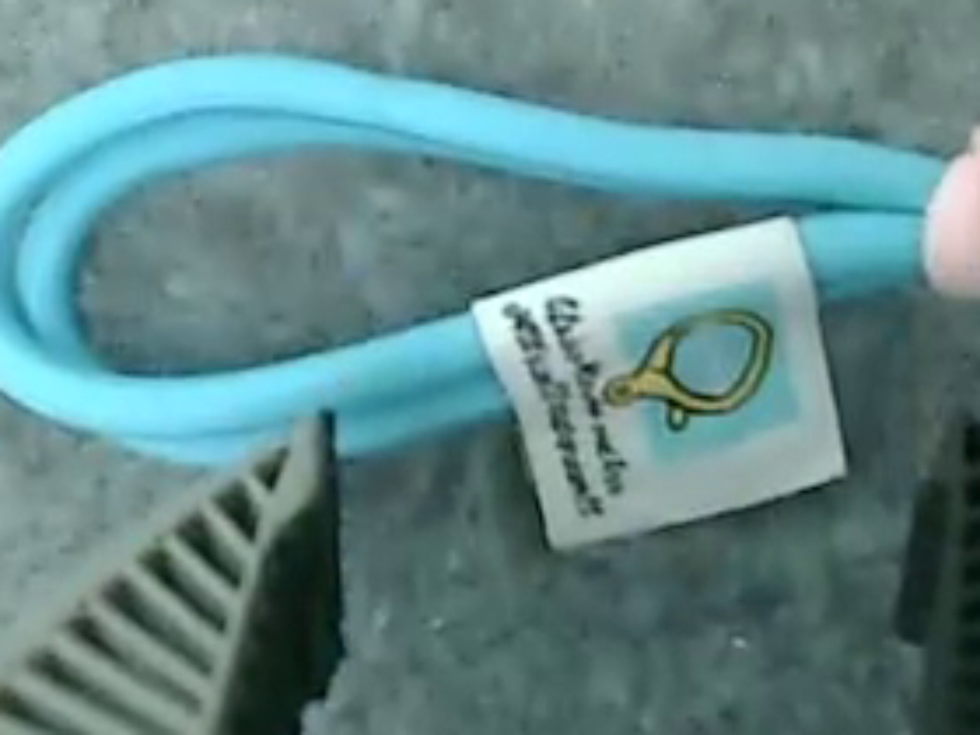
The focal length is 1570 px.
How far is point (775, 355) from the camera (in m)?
0.14
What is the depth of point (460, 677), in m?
0.15
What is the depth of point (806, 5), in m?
0.16
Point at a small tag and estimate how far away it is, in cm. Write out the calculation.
Pixel: (666, 376)
Edges: (523, 427), (820, 342)
Size in pixels = √((820 − 523)² + (427 − 342)²) = 309 px
Physical size ≈ 2.8 cm
Distance from the camera = focal length × physical size ÷ size in pixels = 1570 × 2.8 ÷ 309 = 14.2 cm
